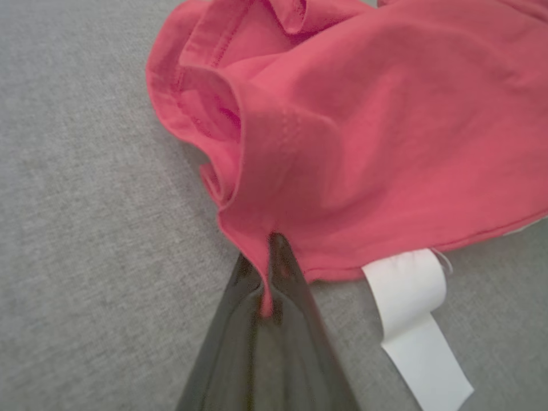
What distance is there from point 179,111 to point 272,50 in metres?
0.06

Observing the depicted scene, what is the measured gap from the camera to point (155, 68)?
11.6 centimetres

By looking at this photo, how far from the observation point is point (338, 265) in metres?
0.10

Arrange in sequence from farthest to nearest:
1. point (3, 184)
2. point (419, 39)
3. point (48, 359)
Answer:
point (419, 39) > point (3, 184) > point (48, 359)

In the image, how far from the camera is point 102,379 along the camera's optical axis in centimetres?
7.1

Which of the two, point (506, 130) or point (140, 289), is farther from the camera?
point (506, 130)

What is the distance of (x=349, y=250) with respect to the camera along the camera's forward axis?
0.341 feet

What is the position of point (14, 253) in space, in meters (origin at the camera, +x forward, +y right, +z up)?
(0.080, -0.080, -0.015)

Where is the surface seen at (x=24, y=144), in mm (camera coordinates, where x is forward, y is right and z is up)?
(100, -94, 23)

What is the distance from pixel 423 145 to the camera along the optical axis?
0.391 ft

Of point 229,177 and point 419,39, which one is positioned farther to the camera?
point 419,39

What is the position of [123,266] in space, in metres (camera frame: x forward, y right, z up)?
(0.087, -0.049, -0.020)

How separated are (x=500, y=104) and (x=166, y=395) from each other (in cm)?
17.4

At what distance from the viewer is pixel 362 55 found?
0.351 ft

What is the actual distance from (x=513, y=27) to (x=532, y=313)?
14.4 cm

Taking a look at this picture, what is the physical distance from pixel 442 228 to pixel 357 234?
0.04 metres

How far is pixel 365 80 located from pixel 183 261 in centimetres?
9.6

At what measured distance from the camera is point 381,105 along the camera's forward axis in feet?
0.36

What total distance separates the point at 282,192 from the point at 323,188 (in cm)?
1.6

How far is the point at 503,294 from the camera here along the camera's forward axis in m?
0.14

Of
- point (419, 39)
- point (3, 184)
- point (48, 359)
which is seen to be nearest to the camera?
point (48, 359)

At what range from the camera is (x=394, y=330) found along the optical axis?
0.327ft

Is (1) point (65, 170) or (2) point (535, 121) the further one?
(2) point (535, 121)
